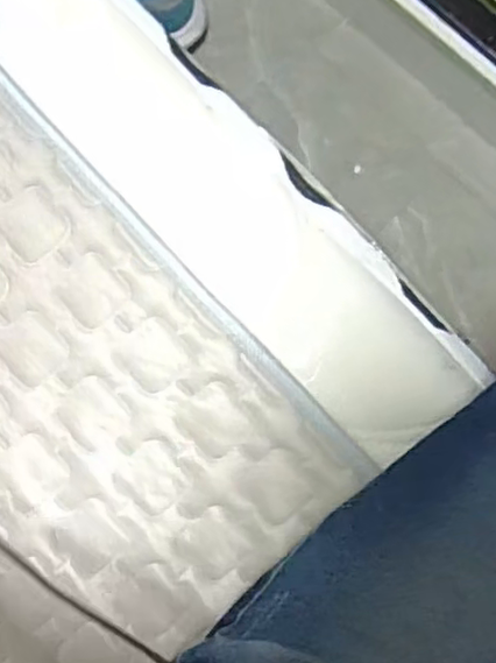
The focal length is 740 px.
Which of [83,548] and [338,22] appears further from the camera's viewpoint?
[338,22]

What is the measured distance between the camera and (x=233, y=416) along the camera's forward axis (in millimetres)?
547

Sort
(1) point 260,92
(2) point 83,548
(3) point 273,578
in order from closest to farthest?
1. (3) point 273,578
2. (2) point 83,548
3. (1) point 260,92

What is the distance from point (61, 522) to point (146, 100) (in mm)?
323

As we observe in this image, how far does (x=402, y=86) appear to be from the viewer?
42.98 inches

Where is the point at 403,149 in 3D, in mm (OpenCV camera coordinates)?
(216, -252, 1106)

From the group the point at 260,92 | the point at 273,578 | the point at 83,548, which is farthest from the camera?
the point at 260,92

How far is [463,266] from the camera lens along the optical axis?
1.10m

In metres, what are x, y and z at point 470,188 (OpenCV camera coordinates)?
(0.304, -0.193, 1.085)

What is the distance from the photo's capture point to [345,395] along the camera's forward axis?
0.55 m

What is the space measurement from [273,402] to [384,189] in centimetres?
65.3

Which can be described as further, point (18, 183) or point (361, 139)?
point (361, 139)

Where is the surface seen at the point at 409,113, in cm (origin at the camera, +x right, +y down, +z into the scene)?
(22.0, -29.8, 109.4)

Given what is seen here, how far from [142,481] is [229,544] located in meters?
0.08

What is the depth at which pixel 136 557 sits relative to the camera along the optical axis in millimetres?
543

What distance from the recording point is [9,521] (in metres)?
0.54

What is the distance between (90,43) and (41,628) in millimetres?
443

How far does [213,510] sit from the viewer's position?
54.8 cm

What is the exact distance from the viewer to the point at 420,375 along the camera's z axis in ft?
1.78

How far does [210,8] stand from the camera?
42.23 inches

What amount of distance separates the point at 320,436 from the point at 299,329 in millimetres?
80

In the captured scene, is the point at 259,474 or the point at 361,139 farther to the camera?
the point at 361,139

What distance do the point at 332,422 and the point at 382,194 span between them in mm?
648
